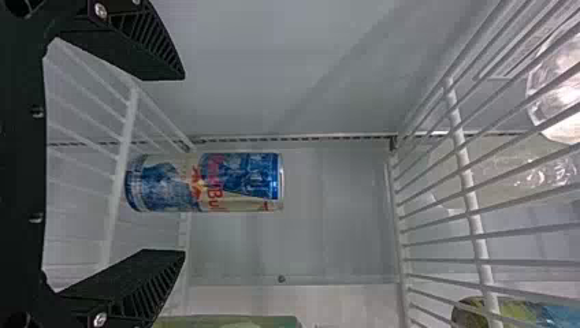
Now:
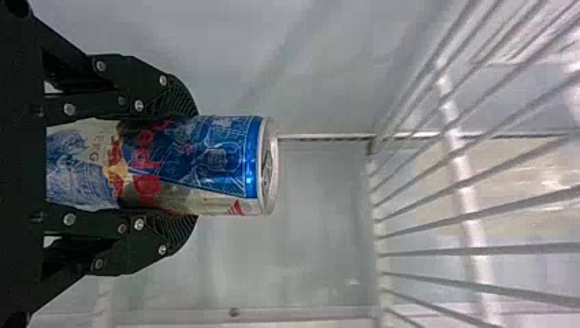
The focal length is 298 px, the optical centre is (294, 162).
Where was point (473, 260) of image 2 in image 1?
[473, 220]
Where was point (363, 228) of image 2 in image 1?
[387, 210]
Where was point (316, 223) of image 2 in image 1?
[347, 207]
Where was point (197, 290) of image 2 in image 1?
[251, 260]
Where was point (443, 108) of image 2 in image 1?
[451, 114]
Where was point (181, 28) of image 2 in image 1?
[264, 59]
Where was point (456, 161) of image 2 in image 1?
[462, 152]
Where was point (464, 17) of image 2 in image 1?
[466, 52]
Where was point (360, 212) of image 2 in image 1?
[384, 197]
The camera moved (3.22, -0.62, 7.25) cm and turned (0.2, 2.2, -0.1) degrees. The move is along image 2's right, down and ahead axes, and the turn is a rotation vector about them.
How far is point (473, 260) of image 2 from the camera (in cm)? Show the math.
Same point in image 1: (473, 220)
Lens distortion: small
Corrected for the turn = (473, 220) rotated by (-0.2, -2.2, 0.1) degrees = (458, 220)
Shift in y = 220 - 260 = -40 px
Pixels from centre = 220 - 162 = 58 px
Depth = (focal length * move down - pixels from centre * move ahead) / shift = (298 * (-0.62) - 58 * 7.25) / (-40) = (-184.76 - 420.5) / (-40) = -605.26 / (-40) = 15.1 cm
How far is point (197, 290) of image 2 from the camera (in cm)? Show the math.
Same point in image 1: (251, 260)
Lens distortion: small
Corrected for the turn = (251, 260) rotated by (-0.2, -2.2, 0.1) degrees = (239, 262)
Shift in x = 239 - 197 = 42 px
Pixels from centre = 239 - 294 = -55 px
Depth = (focal length * move right - pixels from centre * move ahead) / shift = (298 * 3.22 - (-55) * 7.25) / 42 = (959.56 - (-398.75)) / 42 = 1358.31 / 42 = 32.3 cm
